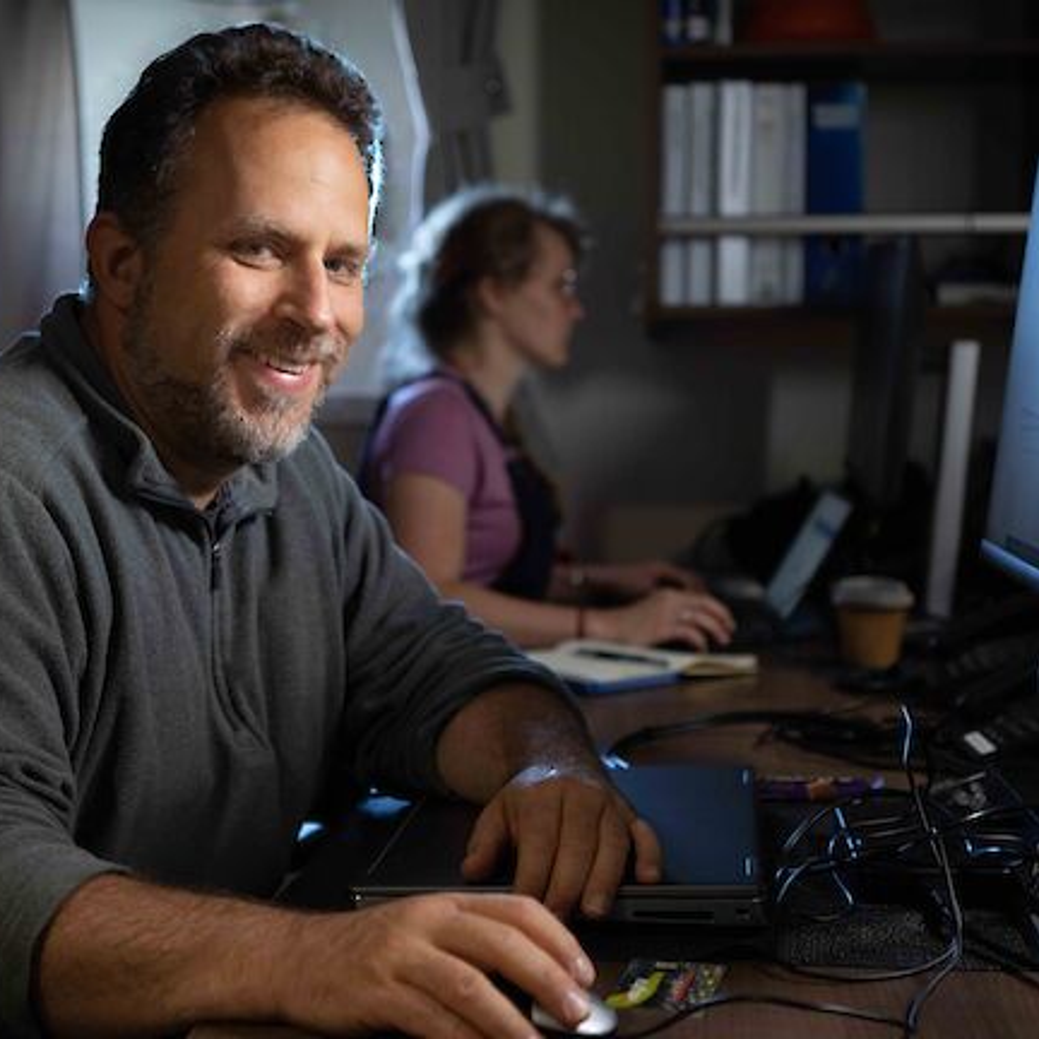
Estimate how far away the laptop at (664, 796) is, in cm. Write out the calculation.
Edges: (353, 890), (766, 890)
True span across the view: about 26.6 cm
Apparent span = 766 - 353 = 413 px
Focal length: about 1690 px
Depth = focal length * true span / apparent span = 1690 * 26.6 / 413 = 108.8 cm
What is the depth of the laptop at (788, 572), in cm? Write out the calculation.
Edges: (851, 499), (760, 619)
True span across the view: about 21.5 cm
Apparent span = sqrt((851 - 760)^2 + (619 - 499)^2) = 151 px
Depth = focal length * true span / apparent span = 1690 * 21.5 / 151 = 240.6 cm
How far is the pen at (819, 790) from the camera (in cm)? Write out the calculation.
Edges: (757, 791), (881, 789)
True span across the view: about 9.7 cm
Apparent span = sqrt((881 - 757)^2 + (791 - 789)^2) = 124 px
Depth = focal length * true span / apparent span = 1690 * 9.7 / 124 = 132.2 cm
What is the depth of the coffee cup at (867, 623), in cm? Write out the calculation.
Edges: (872, 576), (872, 671)
True span across the view: about 11.1 cm
Apparent span = 671 - 576 = 95 px
Depth = focal length * true span / apparent span = 1690 * 11.1 / 95 = 197.5 cm
